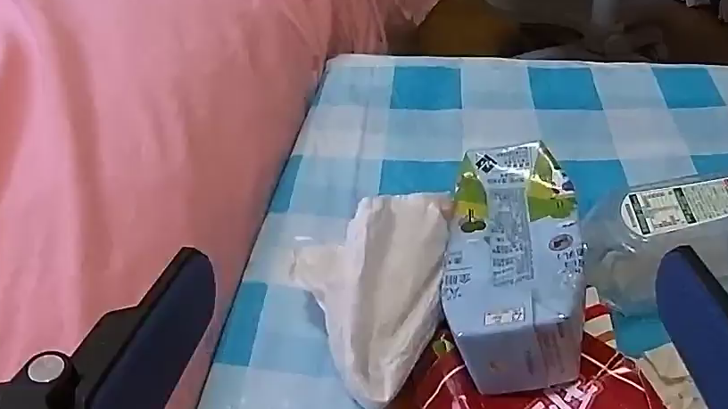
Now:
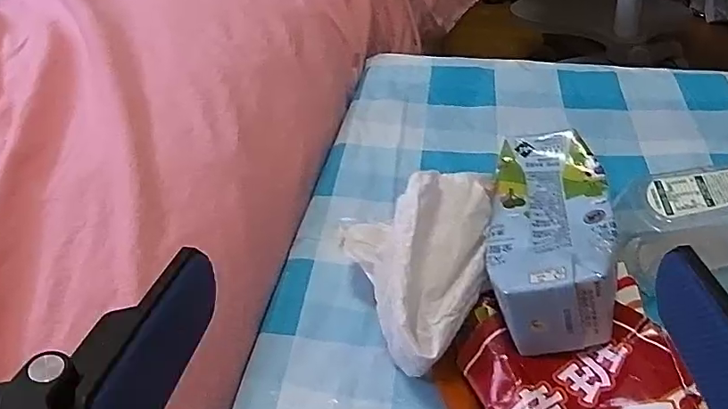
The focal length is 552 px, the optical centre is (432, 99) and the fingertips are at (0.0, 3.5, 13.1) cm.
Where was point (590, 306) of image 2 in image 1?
[552, 347]
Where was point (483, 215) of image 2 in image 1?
[439, 241]
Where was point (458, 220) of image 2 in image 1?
[412, 248]
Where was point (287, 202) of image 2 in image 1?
[239, 222]
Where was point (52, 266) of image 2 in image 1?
[1, 298]
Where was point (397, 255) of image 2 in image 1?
[346, 289]
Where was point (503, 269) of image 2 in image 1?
[458, 305]
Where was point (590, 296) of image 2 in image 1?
[551, 337]
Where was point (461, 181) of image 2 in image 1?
[416, 203]
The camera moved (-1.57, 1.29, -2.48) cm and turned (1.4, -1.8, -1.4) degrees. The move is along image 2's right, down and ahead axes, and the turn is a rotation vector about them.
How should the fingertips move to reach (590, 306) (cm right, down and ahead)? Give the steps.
In image 1: (552, 347)
Lens distortion: too large to triangulate
Estimated depth ~ 20.6 cm
Right of the camera ~ 6.4 cm
Down from the camera ~ 8.4 cm
From the fingertips = (right, down, depth) - fingertips = (6.4, 8.4, 20.6) - (0.0, 3.5, 13.1) = (6.4, 4.9, 7.5) cm
Is that point where the fingertips would close? no
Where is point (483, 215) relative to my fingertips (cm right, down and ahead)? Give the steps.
In image 1: (439, 241)
Lens distortion: small
Corrected for the turn = (439, 241) rotated by (-1.4, 1.8, 1.4) degrees = (453, 256)
Disparity in y = 256 - 215 = 41 px
Pixels from centre = 256 - 99 = 157 px
Depth = (focal length * move down - pixels from centre * move ahead) / disparity = (552 * 1.29 - 157 * (-2.48)) / 41 = (712.08 - (-389.36)) / 41 = 1101.44 / 41 = 26.9 cm
Right of the camera = (x - centre x) * depth / focal length = (483 - 432) * 26.9 / 552 = 2.5 cm
Down from the camera = (y - centre y) * depth / focal length = (215 - 99) * 26.9 / 552 = 5.7 cm
From the fingertips = (right, down, depth) - fingertips = (2.5, 5.7, 26.9) - (0.0, 3.5, 13.1) = (2.5, 2.2, 13.8) cm
Is that point where the fingertips would close? no
